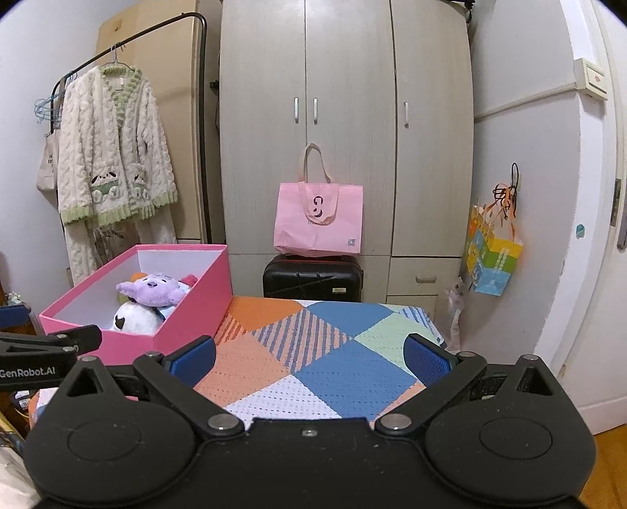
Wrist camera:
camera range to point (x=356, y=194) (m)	1.022
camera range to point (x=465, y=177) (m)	1.049
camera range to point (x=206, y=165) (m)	1.273
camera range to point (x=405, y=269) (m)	1.225
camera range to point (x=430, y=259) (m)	1.198
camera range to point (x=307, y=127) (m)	1.020
